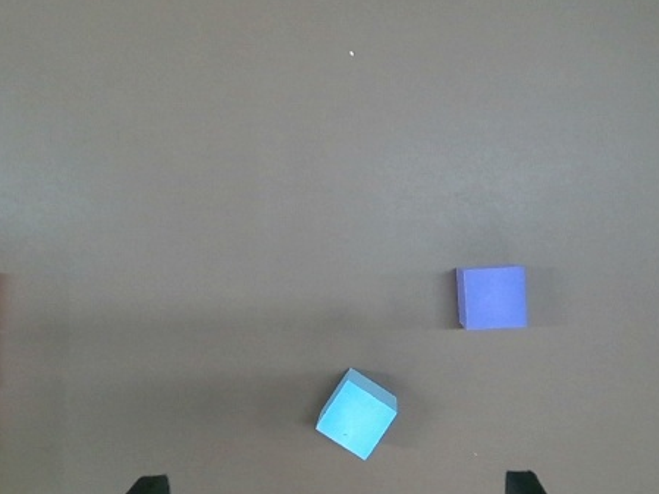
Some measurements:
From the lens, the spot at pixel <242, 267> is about 24.5 inches away.
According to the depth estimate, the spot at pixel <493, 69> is 23.5 inches from the camera.
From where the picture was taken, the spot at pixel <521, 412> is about 23.4 inches away.
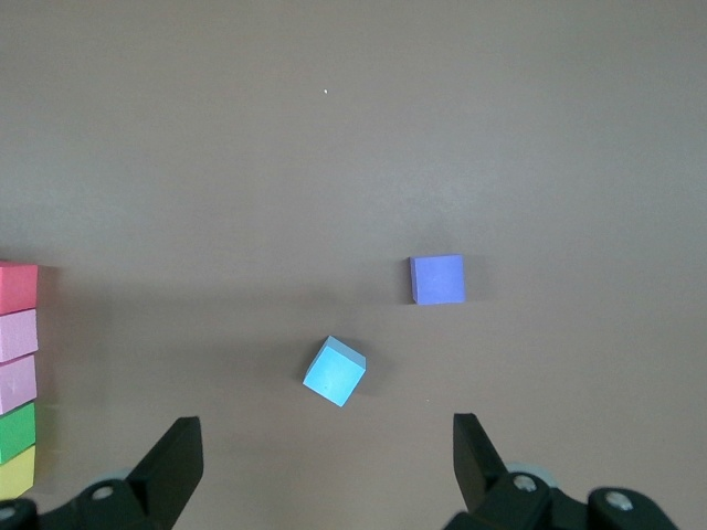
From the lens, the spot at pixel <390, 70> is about 22.8 inches away.
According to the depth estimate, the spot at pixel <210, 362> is 23.9 inches from the camera.
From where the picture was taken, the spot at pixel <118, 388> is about 24.1 inches away.
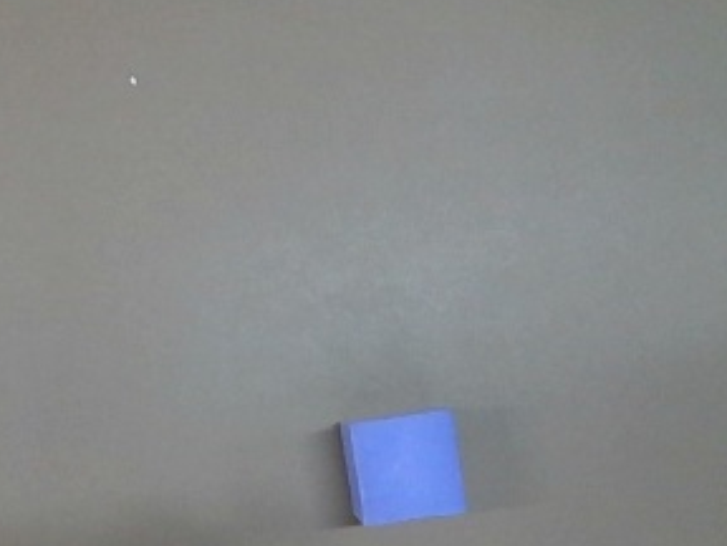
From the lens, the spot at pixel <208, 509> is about 23.7 inches away.
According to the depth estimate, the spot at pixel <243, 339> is 24.3 inches from the camera.
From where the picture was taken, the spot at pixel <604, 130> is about 26.1 inches away.
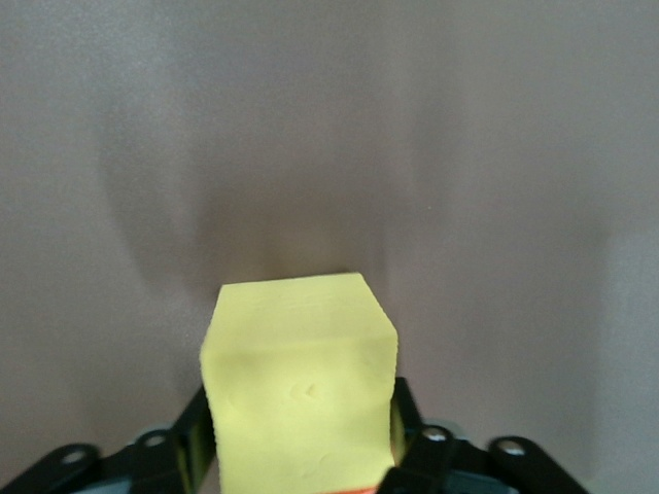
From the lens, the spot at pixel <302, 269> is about 7.1 inches away.
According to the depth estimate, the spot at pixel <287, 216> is 6.8 inches from the camera.
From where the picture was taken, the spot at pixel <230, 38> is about 5.9 inches away.
